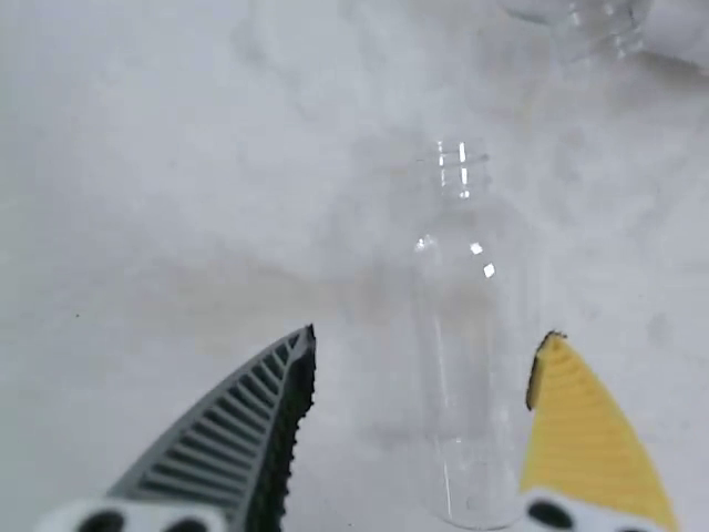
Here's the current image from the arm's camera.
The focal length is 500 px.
Checking: how far is the surface at (x=484, y=310) from my camera right now?

About 16.7 cm

Give me the direct distance from the surface at (x=535, y=450) to the surface at (x=17, y=256).

About 17.8 cm

What depth would a depth sensor at the camera report for the surface at (x=172, y=172)?

About 16.3 cm

If you measured straight from the surface at (x=484, y=310) to the surface at (x=147, y=116) with a ruler, what would you get?

About 12.6 cm

From this vantage point, how far off is the surface at (x=147, y=116)?

About 15.9 cm

Which object lies further away from the lens, the surface at (x=535, y=450) or the surface at (x=134, y=426)?

The surface at (x=134, y=426)

distance from camera to the surface at (x=17, y=256)?

About 17.7 cm

